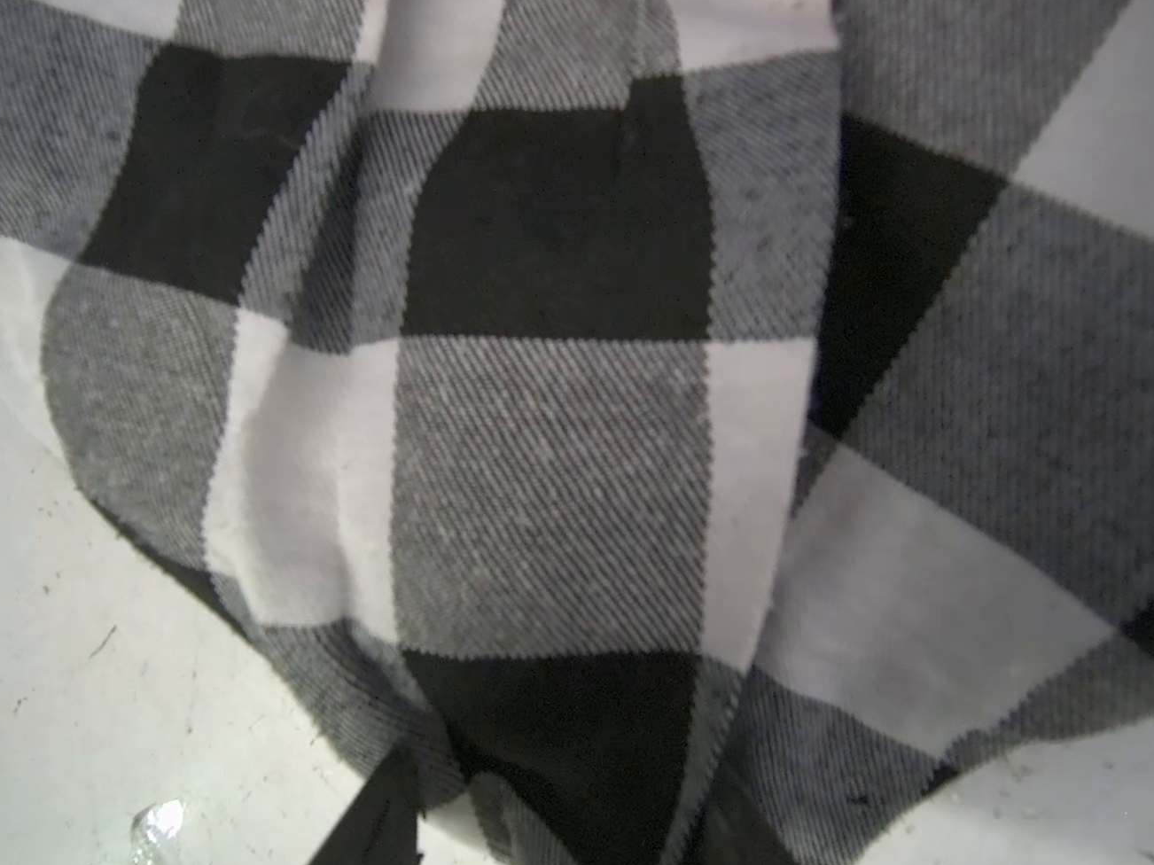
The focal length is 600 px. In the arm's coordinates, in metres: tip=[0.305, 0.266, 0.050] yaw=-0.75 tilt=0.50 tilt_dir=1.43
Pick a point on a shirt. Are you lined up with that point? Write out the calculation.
Shirt: at (550, 388)
Going straight down, the gripper lands at: (586, 687)
Error right in the image: about 0.006 m (as if seen from straight overhead; perspective puts the point's pixel left of the landing spot)
Error up in the image: about 0.059 m
Image right, in the arm's axes = (cos(yaw), sin(yaw)) = (cos(-0.75), sin(-0.75)) = (0.732, -0.682)
Image up, in the arm's axes = (-sin(yaw), cos(yaw)) = (0.682, 0.732)
Move = error right * image right + error up * image up = 0.006 * (0.732, -0.682) + 0.059 * (0.682, 0.732) = (0.045, 0.039) m
Goal = tip + move = (0.305, 0.266) + (0.045, 0.039) = (0.350, 0.305) m
Length of the move = sqrt(0.045^2 + 0.039^2) = 0.060 m
Lined up (within 0.02 m)? 0.060 >= 0.02, so no
